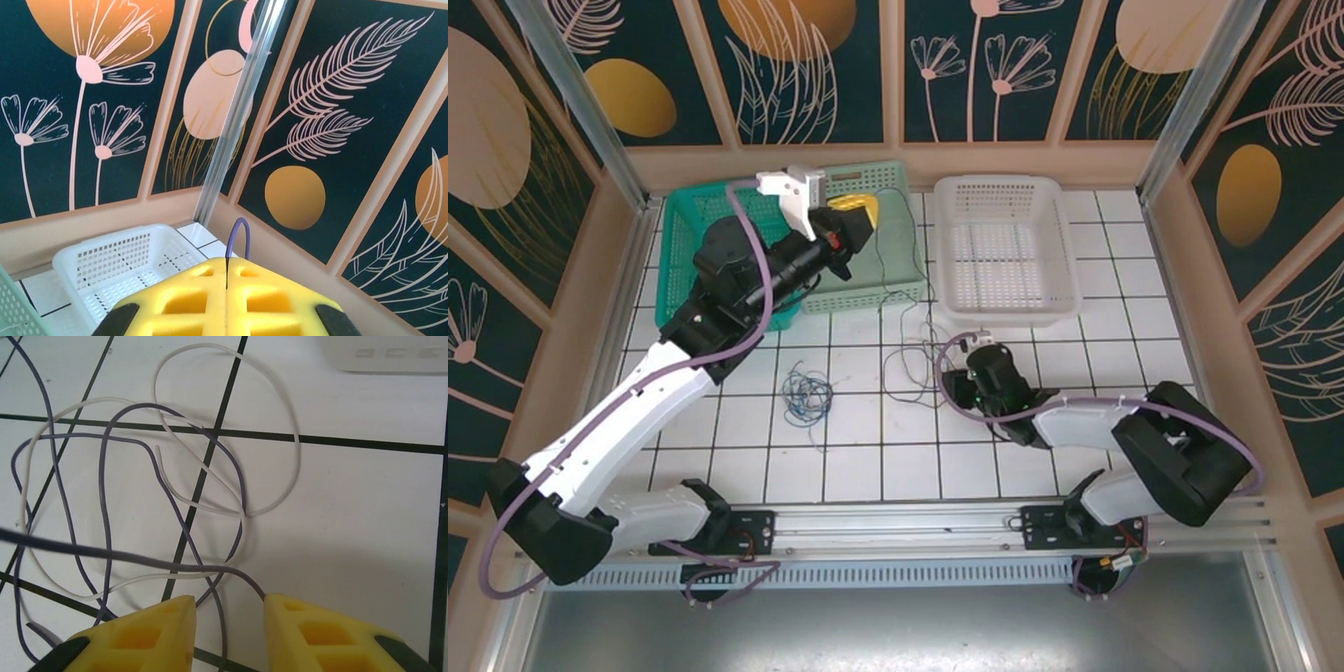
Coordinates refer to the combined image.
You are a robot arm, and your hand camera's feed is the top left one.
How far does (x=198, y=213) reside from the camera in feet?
3.18

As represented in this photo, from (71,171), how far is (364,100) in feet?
2.12

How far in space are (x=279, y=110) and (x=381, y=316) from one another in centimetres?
56.0

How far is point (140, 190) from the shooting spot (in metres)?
0.73

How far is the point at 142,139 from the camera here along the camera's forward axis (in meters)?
0.66

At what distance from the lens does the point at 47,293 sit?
21.21 inches

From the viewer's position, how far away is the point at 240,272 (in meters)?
0.08

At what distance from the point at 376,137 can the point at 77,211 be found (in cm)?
68.2

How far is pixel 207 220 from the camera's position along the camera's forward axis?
0.97 meters

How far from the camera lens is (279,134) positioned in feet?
2.59

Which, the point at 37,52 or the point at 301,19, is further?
the point at 301,19

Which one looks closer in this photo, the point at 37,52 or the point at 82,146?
the point at 37,52

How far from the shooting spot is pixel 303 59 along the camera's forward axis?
72.5cm

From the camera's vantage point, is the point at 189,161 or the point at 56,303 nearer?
the point at 56,303

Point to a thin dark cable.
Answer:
(229, 247)

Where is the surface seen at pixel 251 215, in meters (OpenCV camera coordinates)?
(0.083, 0.144, 0.871)

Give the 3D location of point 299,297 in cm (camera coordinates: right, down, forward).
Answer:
(1.8, 3.1, 6.7)

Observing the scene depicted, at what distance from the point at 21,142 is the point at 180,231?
1.603 feet
